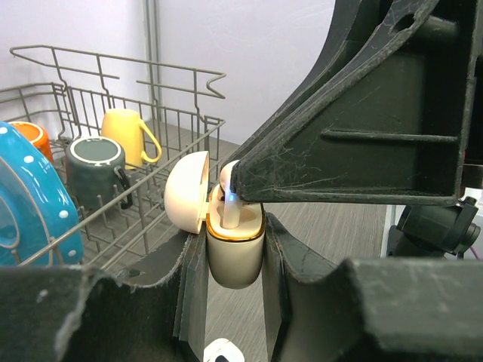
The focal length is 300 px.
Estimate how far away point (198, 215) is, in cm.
10.1
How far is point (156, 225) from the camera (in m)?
0.503
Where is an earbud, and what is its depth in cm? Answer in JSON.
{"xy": [232, 211], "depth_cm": 10.5}
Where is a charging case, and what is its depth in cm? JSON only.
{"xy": [235, 249], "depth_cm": 10.5}
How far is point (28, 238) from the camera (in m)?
0.290
